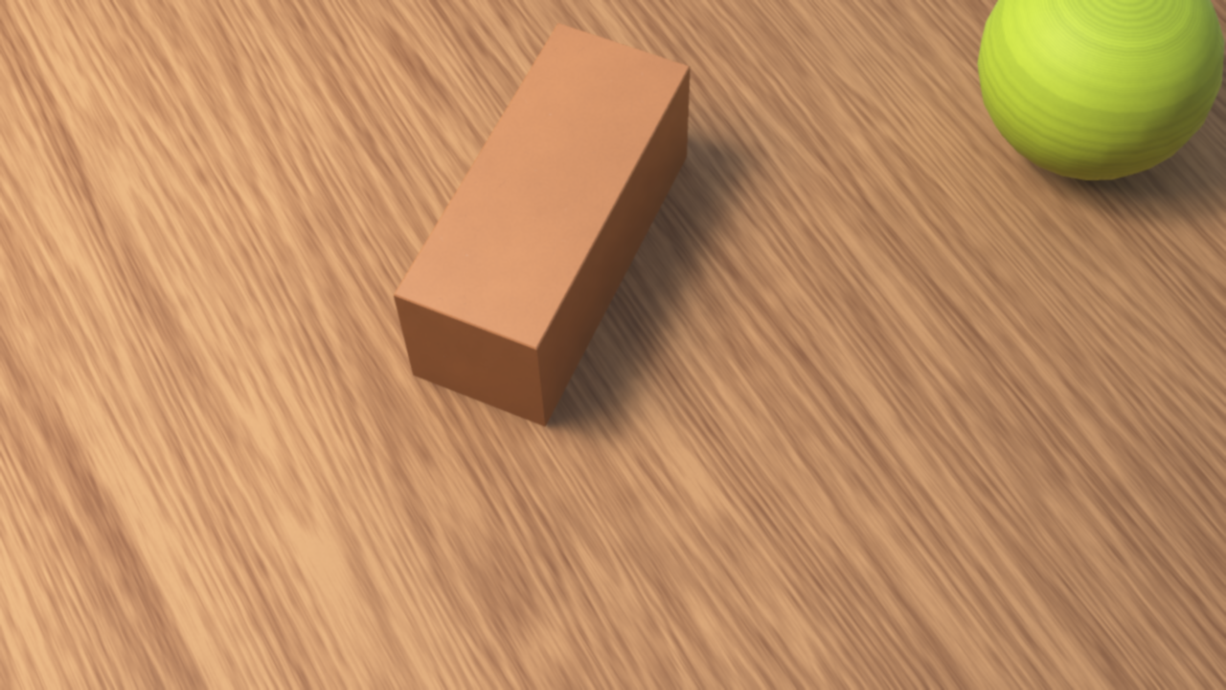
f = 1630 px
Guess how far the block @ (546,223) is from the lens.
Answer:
46.1 cm
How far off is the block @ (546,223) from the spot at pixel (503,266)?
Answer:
1.9 cm
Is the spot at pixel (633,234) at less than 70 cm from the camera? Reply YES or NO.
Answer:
YES
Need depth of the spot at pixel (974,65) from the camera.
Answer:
54.6 cm
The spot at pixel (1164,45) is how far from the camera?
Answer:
46.9 cm
